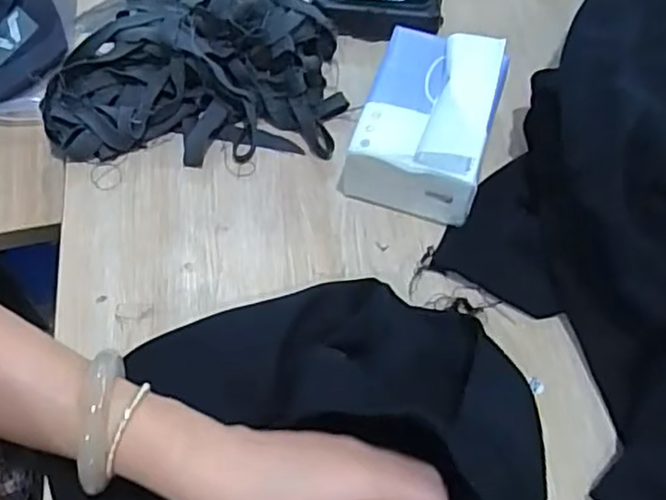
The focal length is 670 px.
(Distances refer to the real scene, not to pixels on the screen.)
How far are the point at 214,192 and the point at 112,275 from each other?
9.6 cm

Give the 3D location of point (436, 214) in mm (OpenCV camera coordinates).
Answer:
(69, -24, 472)

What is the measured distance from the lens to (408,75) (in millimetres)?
469

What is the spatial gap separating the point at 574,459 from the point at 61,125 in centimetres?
41.6

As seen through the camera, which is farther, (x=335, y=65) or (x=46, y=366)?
(x=335, y=65)

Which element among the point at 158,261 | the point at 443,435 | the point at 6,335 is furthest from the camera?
the point at 158,261

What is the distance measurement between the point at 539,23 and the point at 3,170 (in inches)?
18.29

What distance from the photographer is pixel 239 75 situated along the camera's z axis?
506 millimetres

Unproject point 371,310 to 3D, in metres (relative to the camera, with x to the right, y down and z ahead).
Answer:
(0.022, 0.037, 0.415)

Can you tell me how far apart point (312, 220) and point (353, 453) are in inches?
7.33

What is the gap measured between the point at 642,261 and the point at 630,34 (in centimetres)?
16.4

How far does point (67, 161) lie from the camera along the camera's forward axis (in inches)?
18.87

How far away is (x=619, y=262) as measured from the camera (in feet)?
1.357

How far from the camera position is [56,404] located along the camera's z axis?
0.299 m

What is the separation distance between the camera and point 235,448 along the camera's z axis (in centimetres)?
32.1

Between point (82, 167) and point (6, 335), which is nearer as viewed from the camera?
point (6, 335)

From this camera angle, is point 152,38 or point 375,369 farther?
point 152,38

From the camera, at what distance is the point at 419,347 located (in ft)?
1.301

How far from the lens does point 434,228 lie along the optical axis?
475mm

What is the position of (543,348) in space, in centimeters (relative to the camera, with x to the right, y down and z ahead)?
(13.1, 6.2, 44.4)

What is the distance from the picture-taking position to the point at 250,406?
0.351 metres

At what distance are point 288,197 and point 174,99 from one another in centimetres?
11.5

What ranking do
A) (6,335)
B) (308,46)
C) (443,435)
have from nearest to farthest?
(6,335) < (443,435) < (308,46)
